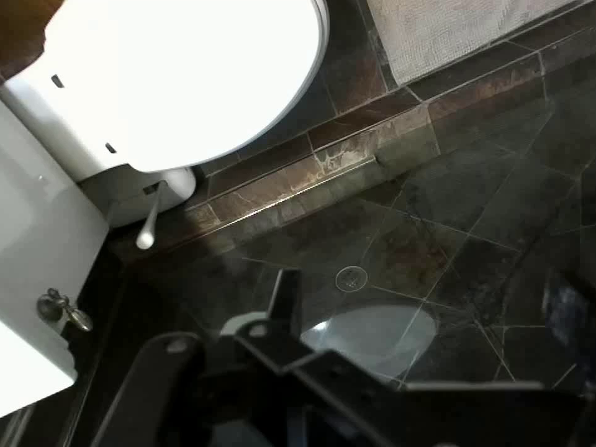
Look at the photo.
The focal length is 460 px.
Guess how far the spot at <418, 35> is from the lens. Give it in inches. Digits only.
38.3
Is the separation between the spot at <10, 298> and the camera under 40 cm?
No.
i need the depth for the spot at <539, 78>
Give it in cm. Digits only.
100.9
